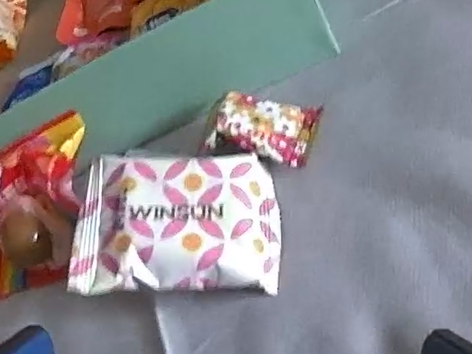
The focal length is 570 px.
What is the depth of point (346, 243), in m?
0.209
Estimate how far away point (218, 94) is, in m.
0.271
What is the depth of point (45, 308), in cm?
25.7
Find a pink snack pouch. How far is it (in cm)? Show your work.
Location: (164, 224)
Edge pixels: (77, 224), (279, 224)
Size in the image = 279 - 77 = 202 px
Real size ~ 8.0 cm
Distance = focal length * real size / size in the image = 570 * 8.0 / 202 = 22.6 cm
